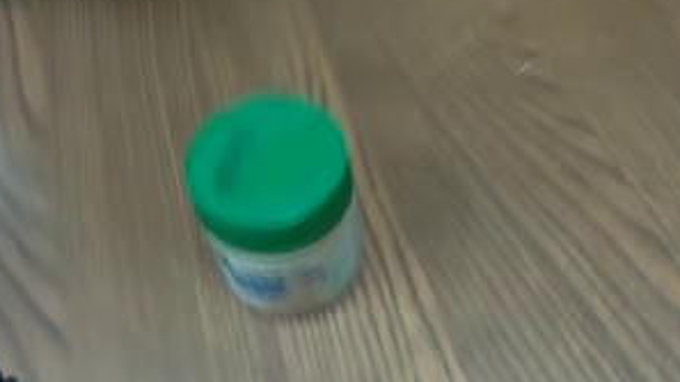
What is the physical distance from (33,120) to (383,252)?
0.218m

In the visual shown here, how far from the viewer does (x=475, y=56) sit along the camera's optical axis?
43.7cm

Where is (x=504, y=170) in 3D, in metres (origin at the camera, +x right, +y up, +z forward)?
(0.088, 0.011, 0.389)

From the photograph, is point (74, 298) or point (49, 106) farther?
point (49, 106)

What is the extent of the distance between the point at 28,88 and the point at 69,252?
123mm

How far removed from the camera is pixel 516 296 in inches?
13.69

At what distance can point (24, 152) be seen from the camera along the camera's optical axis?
0.422 m

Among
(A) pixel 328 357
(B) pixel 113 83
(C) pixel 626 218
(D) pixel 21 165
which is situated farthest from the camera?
(B) pixel 113 83

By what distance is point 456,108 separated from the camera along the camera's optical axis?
415 mm

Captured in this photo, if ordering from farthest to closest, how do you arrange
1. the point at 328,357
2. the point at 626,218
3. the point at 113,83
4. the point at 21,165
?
the point at 113,83 > the point at 21,165 > the point at 626,218 > the point at 328,357

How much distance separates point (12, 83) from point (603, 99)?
0.345 m

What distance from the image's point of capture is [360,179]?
15.45 inches

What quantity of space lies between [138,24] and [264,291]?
229mm

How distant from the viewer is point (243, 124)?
310mm

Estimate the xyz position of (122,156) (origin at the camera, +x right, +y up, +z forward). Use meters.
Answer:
(-0.117, 0.020, 0.415)

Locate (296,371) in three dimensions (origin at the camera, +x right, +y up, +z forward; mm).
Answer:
(-18, -79, 338)

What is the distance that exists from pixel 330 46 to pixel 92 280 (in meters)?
0.188

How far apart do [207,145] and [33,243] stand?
0.447 ft

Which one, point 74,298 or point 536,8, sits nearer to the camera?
point 74,298

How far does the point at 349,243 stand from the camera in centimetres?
32.9

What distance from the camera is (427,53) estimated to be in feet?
1.443

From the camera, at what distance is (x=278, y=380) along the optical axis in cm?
33.6

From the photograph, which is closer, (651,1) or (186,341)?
(186,341)
